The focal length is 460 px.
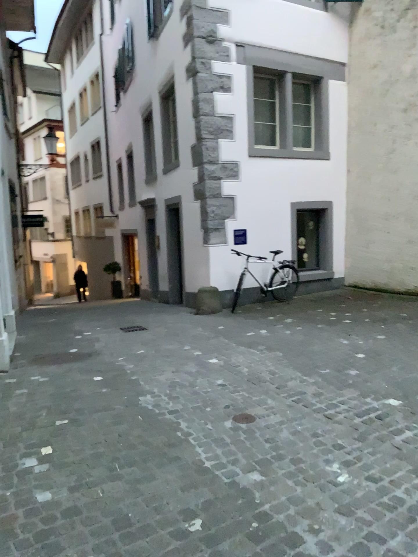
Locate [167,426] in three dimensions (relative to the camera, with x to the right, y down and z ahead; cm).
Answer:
(-29, 109, 327)

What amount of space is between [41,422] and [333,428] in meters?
2.08

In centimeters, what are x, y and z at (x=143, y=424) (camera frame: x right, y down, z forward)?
(-46, 109, 332)

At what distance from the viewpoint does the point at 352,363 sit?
4.55 m

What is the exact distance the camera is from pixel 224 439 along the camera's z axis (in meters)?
3.04

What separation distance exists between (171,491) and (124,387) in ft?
6.08

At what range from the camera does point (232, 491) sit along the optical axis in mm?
2410

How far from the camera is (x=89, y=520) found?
2.20m

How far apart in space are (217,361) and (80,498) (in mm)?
2700

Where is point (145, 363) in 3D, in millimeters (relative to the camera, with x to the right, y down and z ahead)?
(-668, 978, 4988)

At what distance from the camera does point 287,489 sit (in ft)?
7.95

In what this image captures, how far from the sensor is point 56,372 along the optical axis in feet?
15.6

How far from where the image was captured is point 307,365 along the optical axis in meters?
4.61

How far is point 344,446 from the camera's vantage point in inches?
114

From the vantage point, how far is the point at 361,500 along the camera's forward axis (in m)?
2.32
